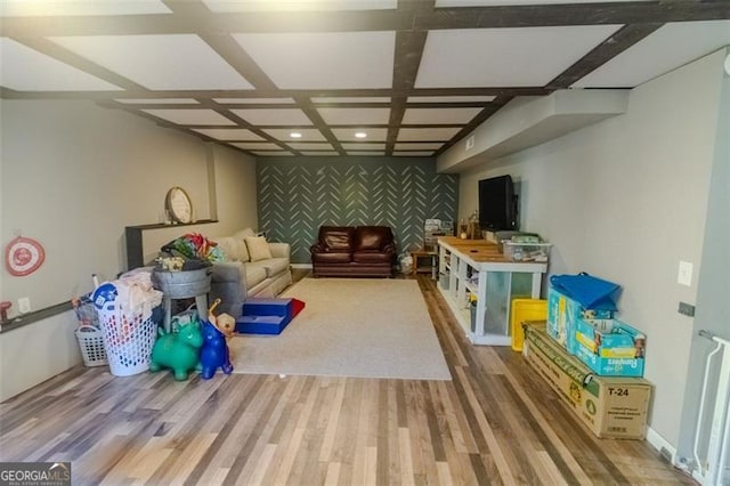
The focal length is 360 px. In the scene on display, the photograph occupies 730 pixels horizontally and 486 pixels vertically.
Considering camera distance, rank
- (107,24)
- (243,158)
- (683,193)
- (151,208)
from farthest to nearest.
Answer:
(243,158) > (151,208) > (683,193) > (107,24)

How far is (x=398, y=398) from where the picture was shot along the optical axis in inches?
101

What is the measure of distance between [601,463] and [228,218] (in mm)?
5646

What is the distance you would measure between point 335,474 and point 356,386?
90cm

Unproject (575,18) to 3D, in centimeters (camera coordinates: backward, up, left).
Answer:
(-150, 94, -88)

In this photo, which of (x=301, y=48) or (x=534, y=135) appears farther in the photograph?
(x=534, y=135)

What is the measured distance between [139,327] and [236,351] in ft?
2.78

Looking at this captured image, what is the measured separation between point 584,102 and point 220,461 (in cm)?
319

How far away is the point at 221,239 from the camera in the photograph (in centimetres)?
521

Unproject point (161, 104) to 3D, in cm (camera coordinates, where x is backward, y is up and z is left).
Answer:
(-322, 125, 184)

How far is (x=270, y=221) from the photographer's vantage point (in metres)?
7.52

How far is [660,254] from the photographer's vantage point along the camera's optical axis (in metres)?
2.08

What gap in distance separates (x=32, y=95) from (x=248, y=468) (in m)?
3.00

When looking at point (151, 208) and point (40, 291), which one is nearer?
point (40, 291)

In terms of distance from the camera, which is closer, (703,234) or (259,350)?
(703,234)

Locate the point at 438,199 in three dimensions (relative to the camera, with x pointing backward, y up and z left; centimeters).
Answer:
(-734, 90, -151)

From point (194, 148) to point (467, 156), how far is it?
373 centimetres

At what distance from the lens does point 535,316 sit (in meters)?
3.45

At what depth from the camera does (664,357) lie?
206 cm

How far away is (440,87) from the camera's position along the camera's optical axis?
98.6 inches

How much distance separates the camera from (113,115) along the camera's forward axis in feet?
11.3

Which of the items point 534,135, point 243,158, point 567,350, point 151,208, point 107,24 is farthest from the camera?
point 243,158

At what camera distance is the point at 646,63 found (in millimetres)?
1960
